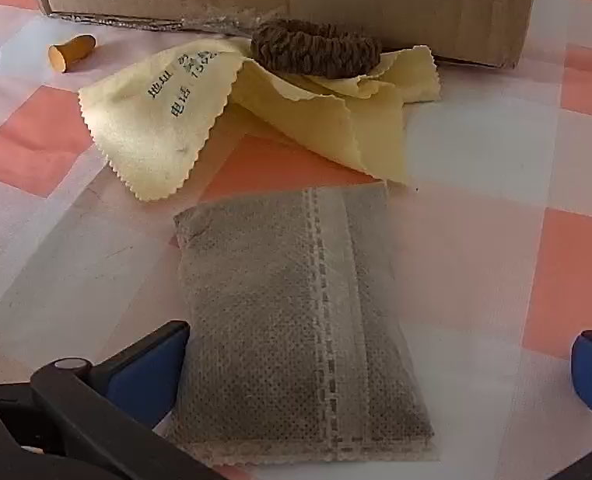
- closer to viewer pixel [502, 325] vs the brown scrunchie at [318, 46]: pixel [502, 325]
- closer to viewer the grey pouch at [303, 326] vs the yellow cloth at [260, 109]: grey pouch
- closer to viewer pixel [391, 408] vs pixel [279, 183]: pixel [391, 408]
